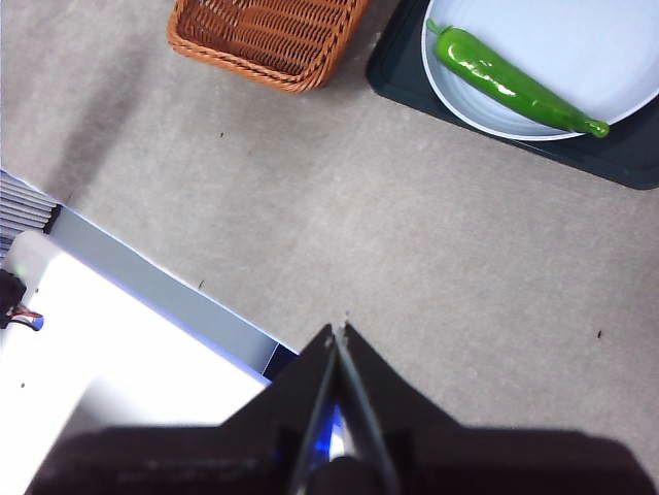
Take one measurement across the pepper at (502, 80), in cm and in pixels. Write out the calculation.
Physical size ≈ 14.2 cm
Edge pixels: (435, 36), (582, 132)
Size in the image = sqrt((582 - 435)^2 + (132 - 36)^2) = 176 px
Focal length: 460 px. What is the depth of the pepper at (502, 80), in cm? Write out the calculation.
Depth = focal length * physical size / size in the image = 460 * 14.2 / 176 = 37.1 cm
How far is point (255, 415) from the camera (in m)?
0.082
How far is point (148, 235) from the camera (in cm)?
49.7
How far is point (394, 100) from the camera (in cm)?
42.7
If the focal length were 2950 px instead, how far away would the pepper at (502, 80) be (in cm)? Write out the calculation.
Depth = focal length * physical size / size in the image = 2950 * 14.2 / 176 = 238.0 cm
